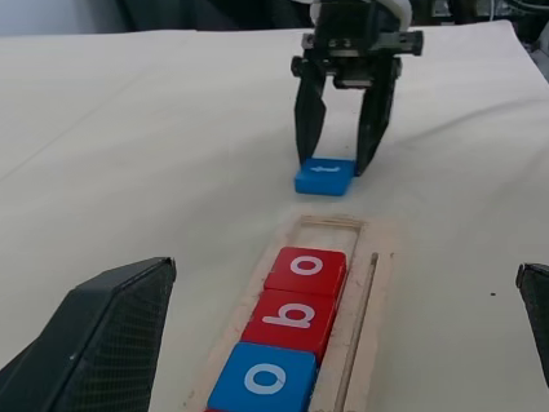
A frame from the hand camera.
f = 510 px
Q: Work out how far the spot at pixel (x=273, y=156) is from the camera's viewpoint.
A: Depth: 13.5 inches.
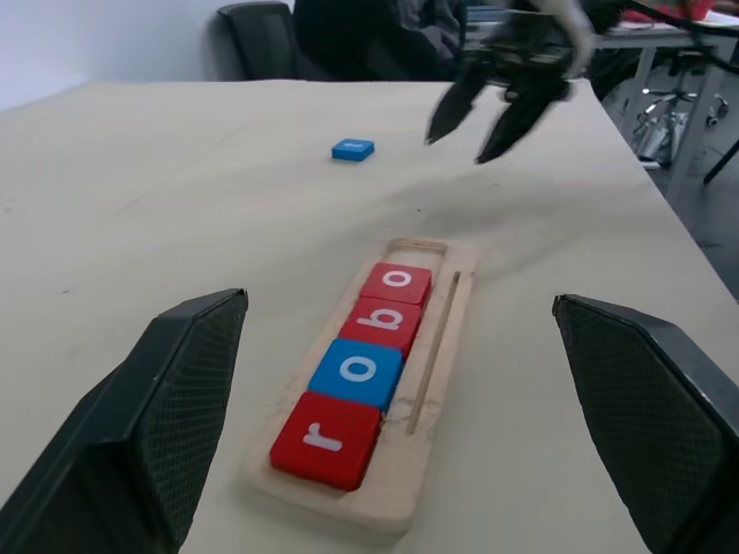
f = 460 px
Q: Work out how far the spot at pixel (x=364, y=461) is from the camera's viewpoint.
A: Depth: 5.6 inches.
